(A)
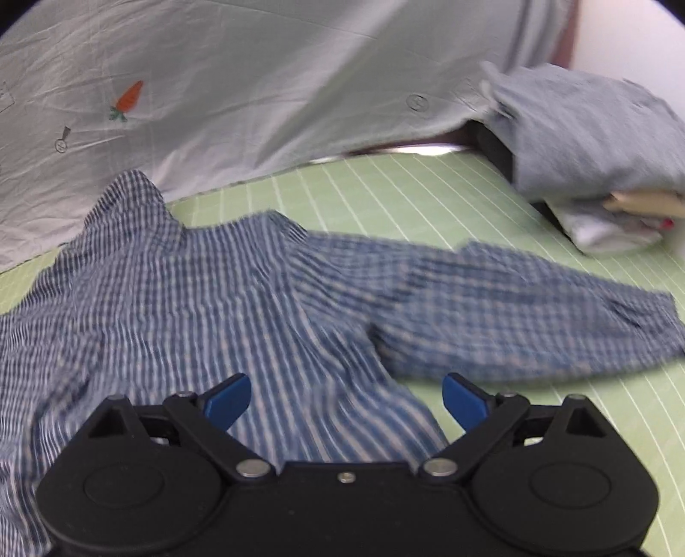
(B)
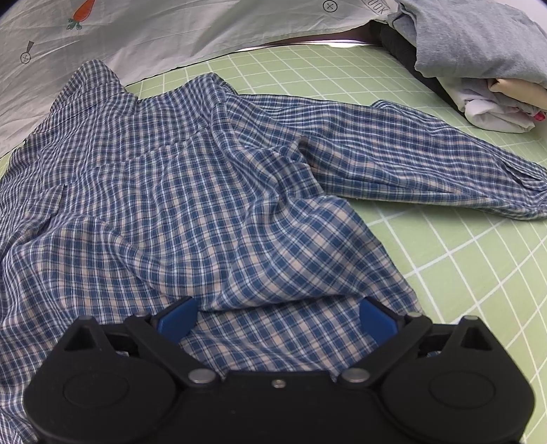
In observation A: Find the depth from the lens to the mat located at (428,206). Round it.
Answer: 0.38 m
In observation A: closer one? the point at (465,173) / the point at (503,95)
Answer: The point at (503,95)
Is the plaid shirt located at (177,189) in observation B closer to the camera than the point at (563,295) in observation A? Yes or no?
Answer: Yes
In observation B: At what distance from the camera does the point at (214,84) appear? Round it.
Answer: 0.24 m
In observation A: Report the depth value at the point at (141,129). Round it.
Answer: 0.35 m
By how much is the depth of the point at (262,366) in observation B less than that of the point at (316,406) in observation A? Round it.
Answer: 0.06 m
